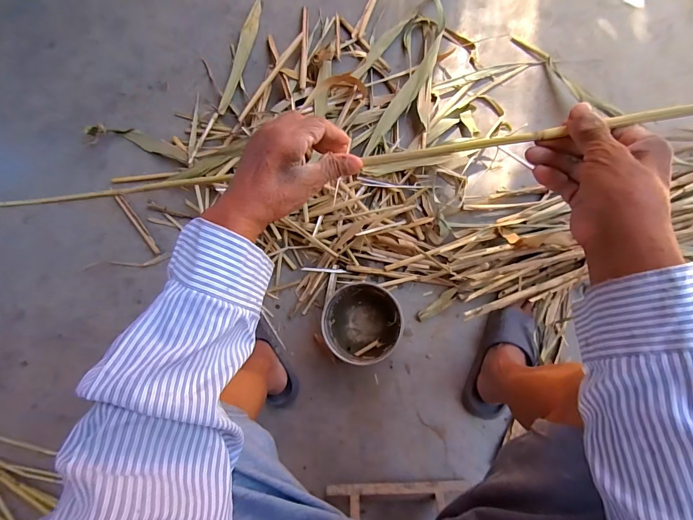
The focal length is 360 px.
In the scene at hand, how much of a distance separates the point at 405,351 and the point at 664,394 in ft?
1.789

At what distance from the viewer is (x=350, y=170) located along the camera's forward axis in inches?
13.66

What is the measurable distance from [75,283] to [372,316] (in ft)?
2.465

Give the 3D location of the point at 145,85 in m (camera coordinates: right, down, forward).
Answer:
(-0.532, -0.461, 0.952)

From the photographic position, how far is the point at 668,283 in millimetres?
244

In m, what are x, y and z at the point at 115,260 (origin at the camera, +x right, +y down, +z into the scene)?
(-0.582, 0.001, 0.906)

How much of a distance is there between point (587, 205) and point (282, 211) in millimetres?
253

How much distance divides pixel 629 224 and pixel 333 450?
70.8cm

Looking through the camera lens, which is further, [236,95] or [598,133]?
[236,95]

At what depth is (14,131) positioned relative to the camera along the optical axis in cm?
100.3

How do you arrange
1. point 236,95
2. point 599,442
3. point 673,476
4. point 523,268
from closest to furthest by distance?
point 673,476, point 599,442, point 523,268, point 236,95

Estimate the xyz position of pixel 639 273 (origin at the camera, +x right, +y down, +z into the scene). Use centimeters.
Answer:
(20.9, 1.0, 25.6)

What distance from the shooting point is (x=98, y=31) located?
99.2 centimetres

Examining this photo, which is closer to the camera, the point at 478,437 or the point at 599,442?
the point at 599,442

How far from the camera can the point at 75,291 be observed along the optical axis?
2.995 ft

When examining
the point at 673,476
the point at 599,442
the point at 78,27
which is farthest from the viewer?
the point at 78,27

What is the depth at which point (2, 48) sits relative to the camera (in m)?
1.022

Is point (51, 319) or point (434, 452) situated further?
point (51, 319)

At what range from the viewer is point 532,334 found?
0.704 metres

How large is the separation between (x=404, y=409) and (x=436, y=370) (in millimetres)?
104

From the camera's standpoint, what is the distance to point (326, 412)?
783 millimetres

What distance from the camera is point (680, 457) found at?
9.06 inches

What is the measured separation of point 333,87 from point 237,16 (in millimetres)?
355
